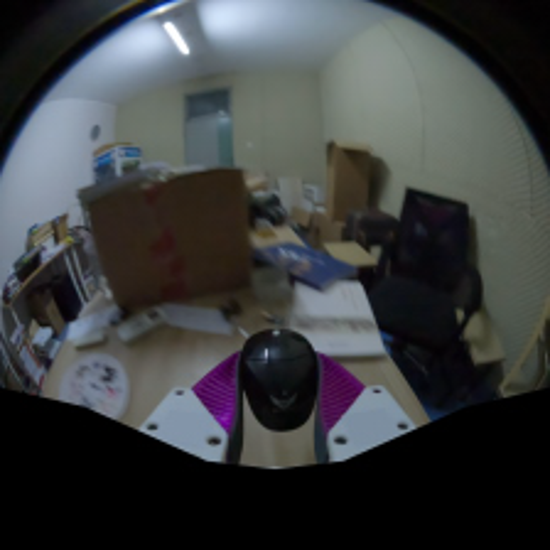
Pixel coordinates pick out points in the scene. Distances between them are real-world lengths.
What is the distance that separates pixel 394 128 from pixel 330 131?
1728 mm

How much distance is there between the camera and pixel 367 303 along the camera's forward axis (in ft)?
1.553

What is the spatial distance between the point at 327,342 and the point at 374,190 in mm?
2133

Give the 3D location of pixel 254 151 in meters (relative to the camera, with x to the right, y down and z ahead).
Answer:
(-0.361, -2.096, 3.211)

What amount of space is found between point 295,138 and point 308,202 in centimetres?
130.8

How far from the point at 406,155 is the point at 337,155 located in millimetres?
658

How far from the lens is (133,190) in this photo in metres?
0.382

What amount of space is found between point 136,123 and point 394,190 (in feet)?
14.112

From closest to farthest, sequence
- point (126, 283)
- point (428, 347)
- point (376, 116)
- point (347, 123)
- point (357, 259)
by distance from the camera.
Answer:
point (126, 283), point (428, 347), point (357, 259), point (376, 116), point (347, 123)

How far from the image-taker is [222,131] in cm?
297.6

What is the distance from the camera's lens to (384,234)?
1649 millimetres

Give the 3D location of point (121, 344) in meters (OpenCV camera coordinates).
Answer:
(-0.356, 0.163, 0.380)

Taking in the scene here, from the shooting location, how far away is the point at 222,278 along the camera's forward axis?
0.551 metres

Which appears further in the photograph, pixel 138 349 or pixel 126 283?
pixel 126 283

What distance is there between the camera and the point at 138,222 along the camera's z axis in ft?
1.365

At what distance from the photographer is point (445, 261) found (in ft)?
3.080

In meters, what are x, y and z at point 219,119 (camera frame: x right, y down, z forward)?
(-0.947, -2.644, 2.850)

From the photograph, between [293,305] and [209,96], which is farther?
[209,96]

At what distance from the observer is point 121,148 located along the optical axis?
2237mm

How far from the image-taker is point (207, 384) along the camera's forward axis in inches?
4.23

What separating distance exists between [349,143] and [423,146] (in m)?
0.713

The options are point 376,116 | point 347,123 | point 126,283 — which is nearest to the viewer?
point 126,283

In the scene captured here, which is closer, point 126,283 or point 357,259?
point 126,283
